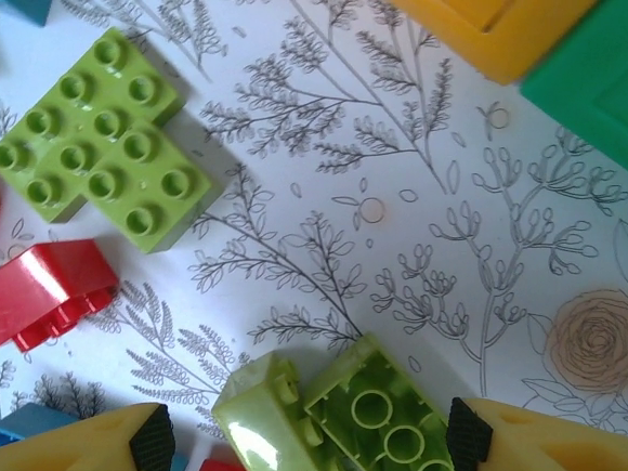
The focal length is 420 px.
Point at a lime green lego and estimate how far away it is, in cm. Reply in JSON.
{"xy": [363, 401], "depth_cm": 14.2}
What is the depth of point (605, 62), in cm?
10.3
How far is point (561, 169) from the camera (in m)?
0.149
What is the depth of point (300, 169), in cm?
15.0
